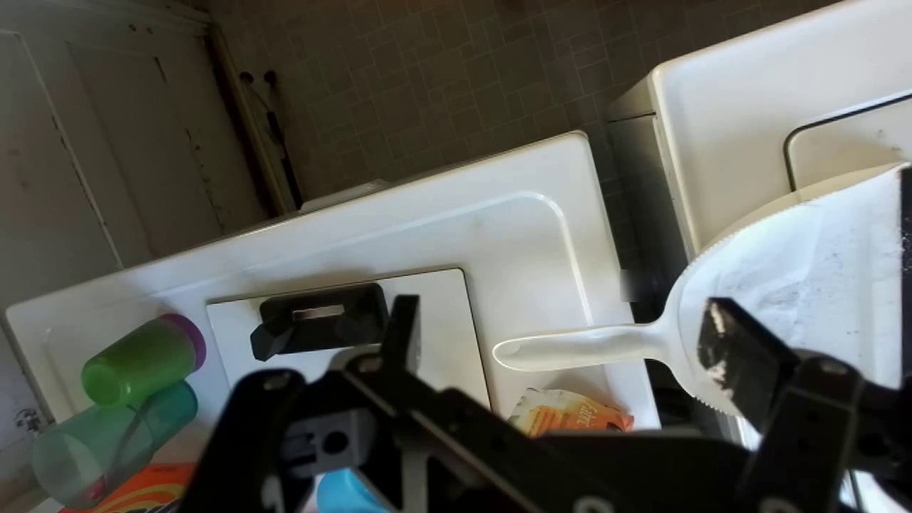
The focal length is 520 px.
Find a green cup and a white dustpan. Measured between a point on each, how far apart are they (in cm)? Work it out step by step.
Green cup: at (143, 360), depth: about 54.7 cm
White dustpan: at (804, 286), depth: about 43.9 cm
Gap across the image: about 62.6 cm
Depth gap = 54.7 - 43.9 = 10.8 cm
Distance = sqrt(gap across the image^2 + depth gap^2) = sqrt(62.6^2 + 10.8^2) = 63.5 cm
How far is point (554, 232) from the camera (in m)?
0.481
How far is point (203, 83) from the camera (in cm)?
147.5
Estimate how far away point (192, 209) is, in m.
1.329
